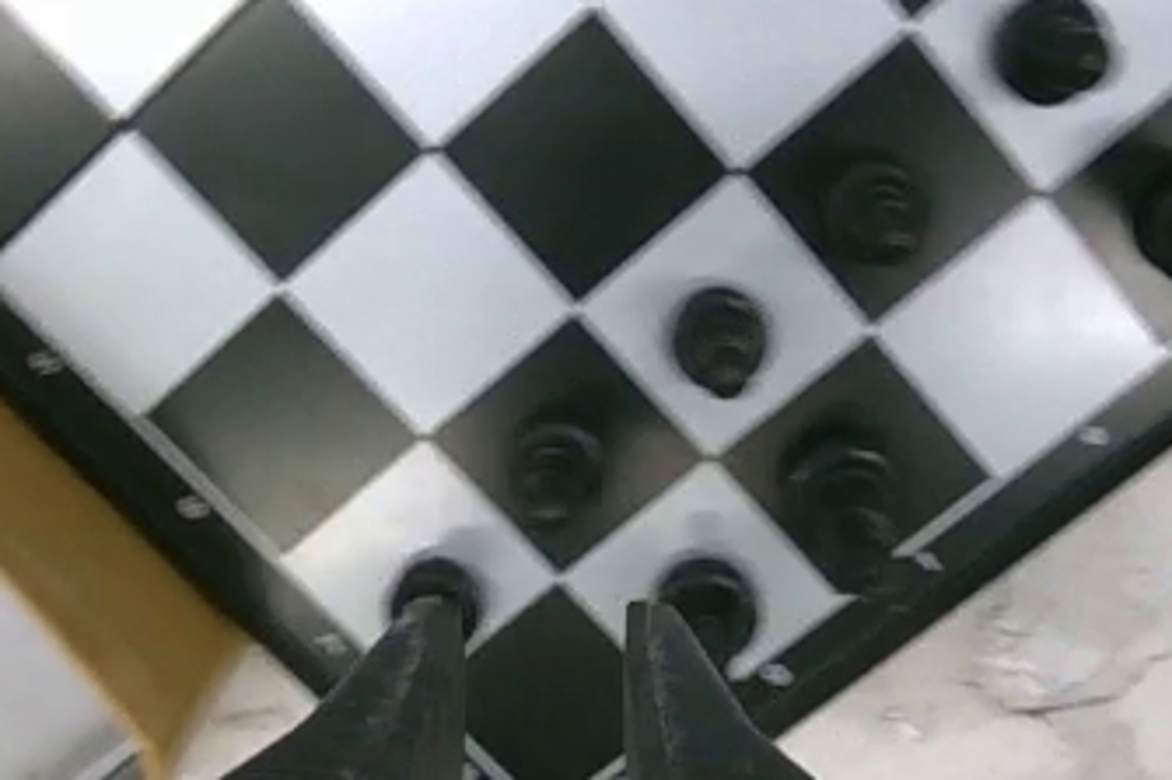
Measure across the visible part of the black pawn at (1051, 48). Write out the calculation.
Physical span ≈ 1.5 cm
Opposite edges: (1001, 79), (1100, 19)
Span in pixels = sqrt((1100 - 1001)^2 + (79 - 19)^2) = 116 px
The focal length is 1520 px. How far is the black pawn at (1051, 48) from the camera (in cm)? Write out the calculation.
Distance from the camera = focal length * physical span / span in pixels = 1520 * 1.5 / 116 = 19.7 cm
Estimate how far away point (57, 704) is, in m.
0.27
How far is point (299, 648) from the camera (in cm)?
25.0
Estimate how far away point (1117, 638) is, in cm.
26.5
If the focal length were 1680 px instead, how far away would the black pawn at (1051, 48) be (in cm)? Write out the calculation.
Distance from the camera = focal length * physical span / span in pixels = 1680 * 1.5 / 116 = 21.7 cm
